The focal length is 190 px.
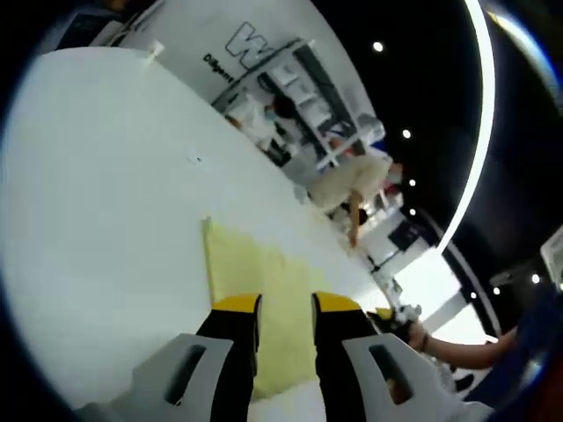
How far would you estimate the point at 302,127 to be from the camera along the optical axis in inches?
107.13

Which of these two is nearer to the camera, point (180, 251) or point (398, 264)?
point (180, 251)

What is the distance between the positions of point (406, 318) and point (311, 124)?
221.7 cm

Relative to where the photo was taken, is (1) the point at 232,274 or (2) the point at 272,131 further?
(2) the point at 272,131

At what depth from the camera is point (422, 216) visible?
4.401 metres

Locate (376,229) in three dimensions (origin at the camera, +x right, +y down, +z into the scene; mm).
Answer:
(2611, 508, 4988)

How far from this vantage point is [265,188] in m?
0.592

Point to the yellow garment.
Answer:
[255,290]

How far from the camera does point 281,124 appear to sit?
2.589 m

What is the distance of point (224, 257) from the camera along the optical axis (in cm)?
22.8

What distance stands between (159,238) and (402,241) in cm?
229.5

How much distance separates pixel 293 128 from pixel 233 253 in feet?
9.197

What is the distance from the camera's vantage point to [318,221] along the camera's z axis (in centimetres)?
106.2

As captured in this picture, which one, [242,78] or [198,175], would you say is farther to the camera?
[242,78]

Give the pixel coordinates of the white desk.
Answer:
[106,193]

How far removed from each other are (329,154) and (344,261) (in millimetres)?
1928

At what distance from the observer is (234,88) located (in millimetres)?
1800

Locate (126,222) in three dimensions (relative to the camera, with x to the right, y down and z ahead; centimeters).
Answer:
(-15.0, 1.1, 12.8)

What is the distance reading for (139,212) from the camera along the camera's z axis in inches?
5.90
